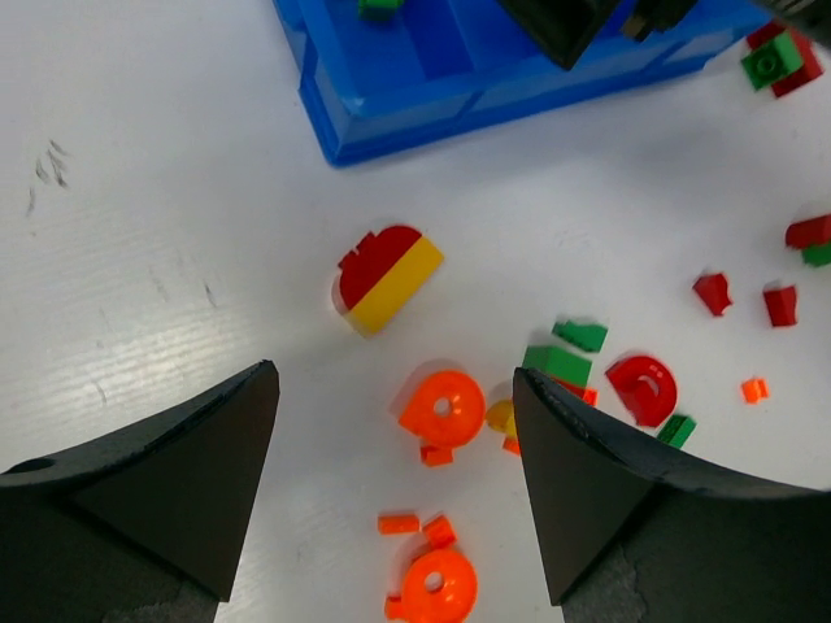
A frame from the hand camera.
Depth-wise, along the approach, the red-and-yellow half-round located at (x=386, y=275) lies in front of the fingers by 4.8 inches.
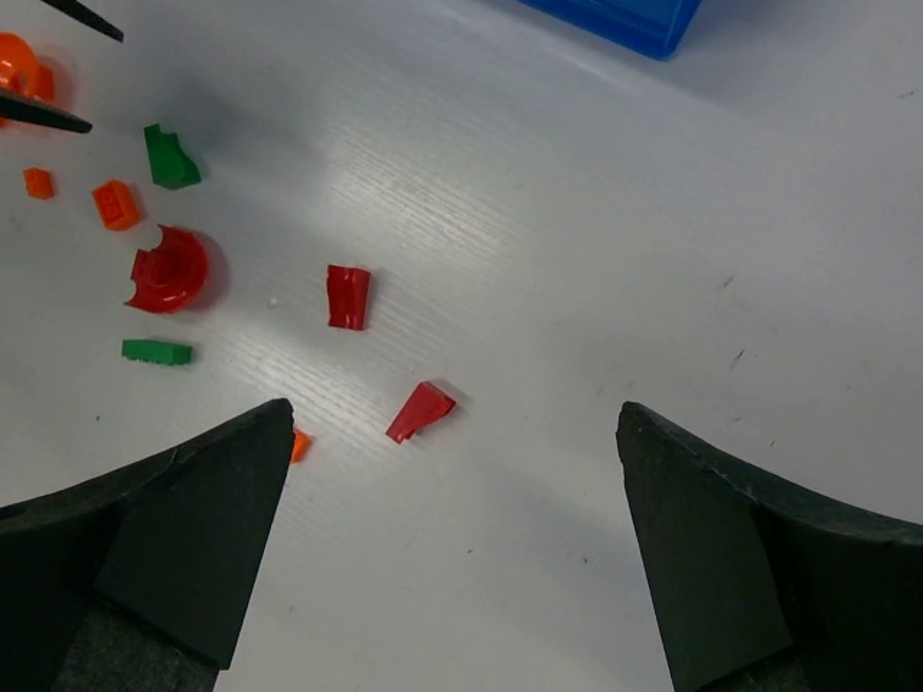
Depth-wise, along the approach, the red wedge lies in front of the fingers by 2.9 inches.
